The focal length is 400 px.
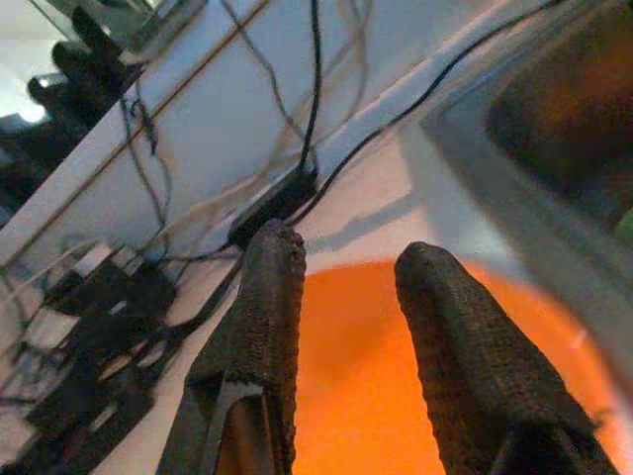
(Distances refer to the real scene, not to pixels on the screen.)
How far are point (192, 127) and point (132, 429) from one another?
1.131 feet

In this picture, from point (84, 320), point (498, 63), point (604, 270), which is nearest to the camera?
point (604, 270)

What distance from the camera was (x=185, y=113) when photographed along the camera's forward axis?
487 mm

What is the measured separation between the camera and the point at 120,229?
572 mm

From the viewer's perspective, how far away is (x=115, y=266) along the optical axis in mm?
510

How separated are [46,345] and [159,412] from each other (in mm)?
227

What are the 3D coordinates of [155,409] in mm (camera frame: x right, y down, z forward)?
(-147, 153, 350)

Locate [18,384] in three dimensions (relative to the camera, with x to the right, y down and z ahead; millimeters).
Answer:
(-412, 199, 532)

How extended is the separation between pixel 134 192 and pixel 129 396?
29.3cm

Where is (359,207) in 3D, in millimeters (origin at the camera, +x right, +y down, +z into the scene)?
(37, -29, 368)

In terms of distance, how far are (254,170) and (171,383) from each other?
0.919 ft

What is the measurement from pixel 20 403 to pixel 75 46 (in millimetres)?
478

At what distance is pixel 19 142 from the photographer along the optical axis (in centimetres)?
55.1

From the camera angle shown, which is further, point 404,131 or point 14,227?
point 14,227

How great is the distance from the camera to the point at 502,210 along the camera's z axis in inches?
8.79

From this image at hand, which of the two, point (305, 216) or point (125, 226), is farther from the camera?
point (125, 226)

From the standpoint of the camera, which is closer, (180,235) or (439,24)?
(439,24)

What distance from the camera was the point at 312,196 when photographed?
48.4 centimetres

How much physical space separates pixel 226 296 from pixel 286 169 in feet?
0.604

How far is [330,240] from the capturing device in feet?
1.169

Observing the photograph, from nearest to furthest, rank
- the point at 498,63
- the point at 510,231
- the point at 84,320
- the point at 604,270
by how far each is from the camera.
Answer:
1. the point at 604,270
2. the point at 510,231
3. the point at 498,63
4. the point at 84,320

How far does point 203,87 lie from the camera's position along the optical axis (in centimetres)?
47.0

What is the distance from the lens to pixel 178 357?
400 mm
